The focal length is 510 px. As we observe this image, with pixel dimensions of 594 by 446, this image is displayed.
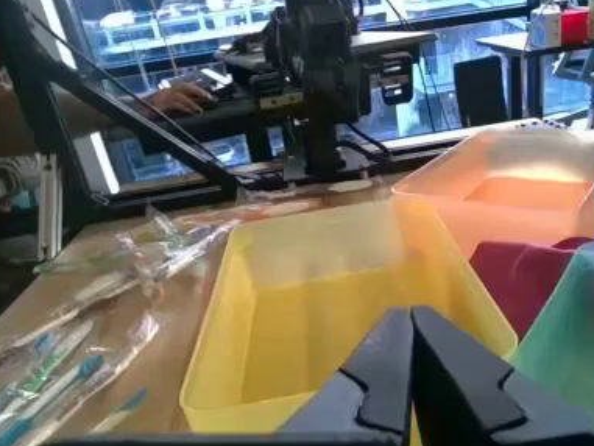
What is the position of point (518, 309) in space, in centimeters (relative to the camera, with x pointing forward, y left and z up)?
(35.2, -16.3, -6.4)

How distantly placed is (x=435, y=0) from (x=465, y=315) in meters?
3.542

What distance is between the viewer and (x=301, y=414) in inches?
2.45

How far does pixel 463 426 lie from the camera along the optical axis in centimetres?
6.5

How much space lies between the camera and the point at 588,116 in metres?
3.382

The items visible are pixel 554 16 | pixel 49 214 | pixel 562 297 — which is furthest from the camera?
pixel 554 16

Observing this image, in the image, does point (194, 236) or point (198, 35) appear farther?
point (198, 35)

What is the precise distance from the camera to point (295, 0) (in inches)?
23.63

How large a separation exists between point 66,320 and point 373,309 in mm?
292

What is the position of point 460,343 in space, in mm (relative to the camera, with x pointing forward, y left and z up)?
(80, -27, -20)

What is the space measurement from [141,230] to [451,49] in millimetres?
3321

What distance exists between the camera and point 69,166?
2.456 ft

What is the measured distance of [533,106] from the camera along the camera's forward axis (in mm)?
3357

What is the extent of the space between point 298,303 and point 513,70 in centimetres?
275.3

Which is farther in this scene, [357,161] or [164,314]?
[357,161]

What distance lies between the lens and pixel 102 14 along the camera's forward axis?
3510 mm

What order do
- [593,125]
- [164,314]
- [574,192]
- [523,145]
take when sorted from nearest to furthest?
[164,314], [574,192], [523,145], [593,125]

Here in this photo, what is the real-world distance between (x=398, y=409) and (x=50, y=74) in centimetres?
74.9

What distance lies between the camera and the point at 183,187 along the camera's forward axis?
0.814 meters

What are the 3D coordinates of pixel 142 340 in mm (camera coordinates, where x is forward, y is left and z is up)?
(456, 131, -102)

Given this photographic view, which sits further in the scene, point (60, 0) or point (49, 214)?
point (60, 0)

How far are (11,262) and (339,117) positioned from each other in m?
0.587

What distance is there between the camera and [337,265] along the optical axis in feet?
1.640
